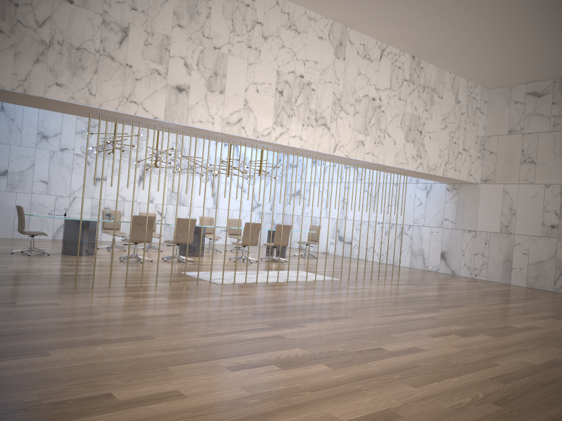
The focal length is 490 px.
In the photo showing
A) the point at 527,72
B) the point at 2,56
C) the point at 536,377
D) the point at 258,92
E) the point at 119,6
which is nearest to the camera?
the point at 536,377

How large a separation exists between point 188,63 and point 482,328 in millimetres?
5621

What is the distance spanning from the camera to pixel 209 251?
14214 millimetres

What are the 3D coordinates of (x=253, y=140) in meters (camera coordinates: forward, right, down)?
(8.39, -0.47, -1.21)

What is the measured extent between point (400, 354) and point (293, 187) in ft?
46.3

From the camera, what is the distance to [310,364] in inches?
167

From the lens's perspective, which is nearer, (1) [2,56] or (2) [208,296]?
(1) [2,56]

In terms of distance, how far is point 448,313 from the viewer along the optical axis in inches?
288

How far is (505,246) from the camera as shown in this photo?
12178 millimetres

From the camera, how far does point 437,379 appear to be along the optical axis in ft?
13.5

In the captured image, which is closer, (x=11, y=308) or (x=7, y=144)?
(x=11, y=308)

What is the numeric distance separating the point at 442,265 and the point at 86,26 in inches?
424

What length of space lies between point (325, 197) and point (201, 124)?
10187 mm

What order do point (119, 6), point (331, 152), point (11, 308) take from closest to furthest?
point (11, 308), point (119, 6), point (331, 152)

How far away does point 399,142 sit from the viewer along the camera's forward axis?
34.8 feet

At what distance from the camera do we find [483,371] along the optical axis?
4.47 meters

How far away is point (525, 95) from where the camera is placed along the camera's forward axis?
12.1 m

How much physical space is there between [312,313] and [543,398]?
3.09 meters

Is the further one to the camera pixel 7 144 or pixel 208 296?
pixel 7 144

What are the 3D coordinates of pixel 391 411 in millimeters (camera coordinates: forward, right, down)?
(3334, 758, 1382)

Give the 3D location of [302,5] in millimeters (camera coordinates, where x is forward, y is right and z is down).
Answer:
(8630, 375, -3644)

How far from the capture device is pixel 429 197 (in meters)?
14.0

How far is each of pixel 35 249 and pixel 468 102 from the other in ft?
35.1
